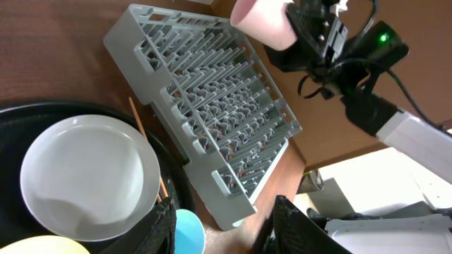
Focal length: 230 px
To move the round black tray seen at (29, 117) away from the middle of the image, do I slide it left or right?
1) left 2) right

1

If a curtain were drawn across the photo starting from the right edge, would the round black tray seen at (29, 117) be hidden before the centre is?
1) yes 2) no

2

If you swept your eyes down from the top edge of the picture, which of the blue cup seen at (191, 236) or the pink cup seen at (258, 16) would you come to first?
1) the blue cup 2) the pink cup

2

